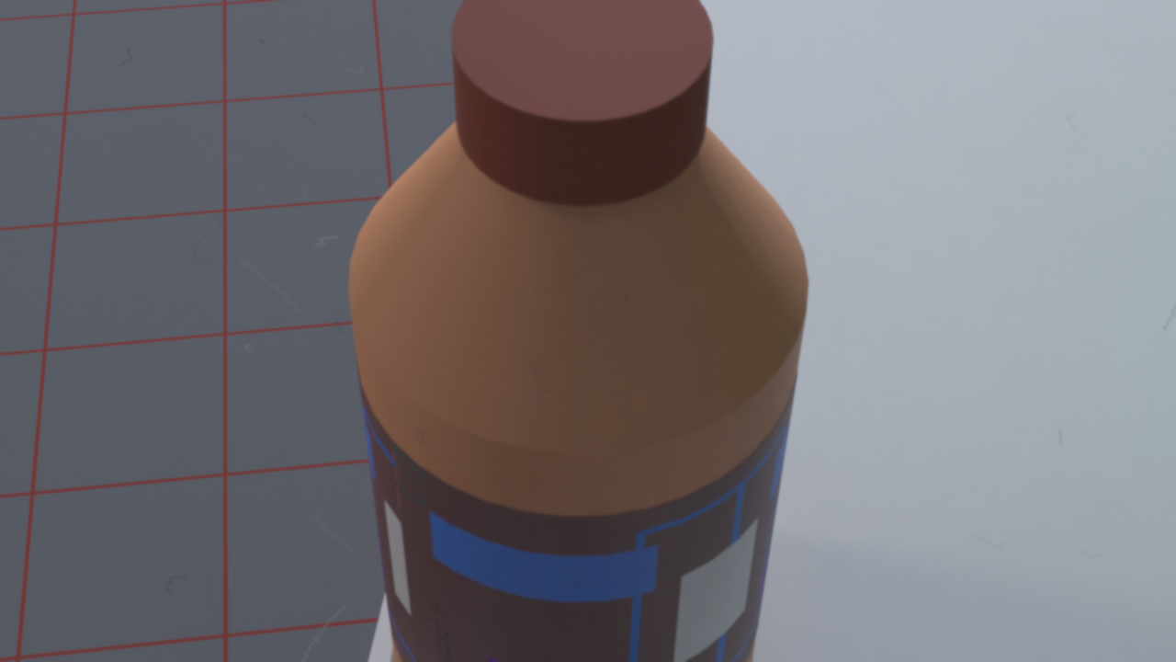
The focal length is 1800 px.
The camera depth at the bottle located at (577, 350) is 21.2cm.
The bottle located at (577, 350) and the spot at pixel (1027, 5) sit about 24.3cm from each other.
The spot at pixel (438, 441) appears at a camera distance of 22.3cm.
From where the picture was taken, the spot at pixel (1027, 5) is about 41.8cm away.
The spot at pixel (897, 455) lies at roughly 33.0cm from the camera.
In camera coordinates, the spot at pixel (659, 361) has a depth of 21.5cm.
